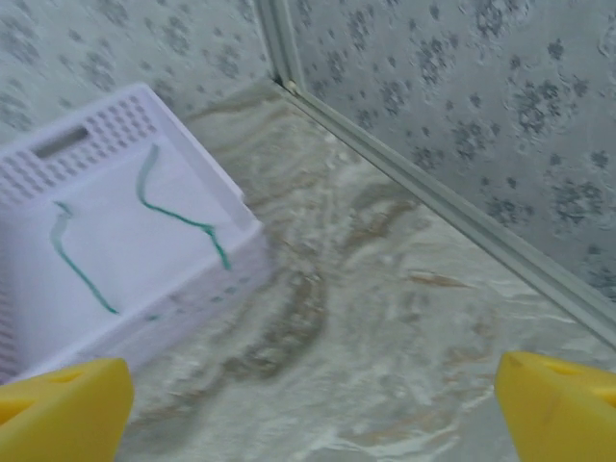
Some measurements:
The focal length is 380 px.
Input: How far back from the lens is the lilac basket near (x=192, y=298)?
Output: Around 0.299 m.
Input: How far back from the lens is point (x=104, y=171)?
Output: Around 0.510 m.
Input: How far back from the lens is point (x=481, y=425)?
Output: Around 0.254 m.
Input: How far back from the lens is point (x=481, y=441)?
Output: Around 0.249 m.
Input: How far back from the lens is point (x=355, y=295)?
Output: Around 0.333 m.
Input: How far back from the lens is point (x=144, y=14)?
Output: Around 0.486 m.
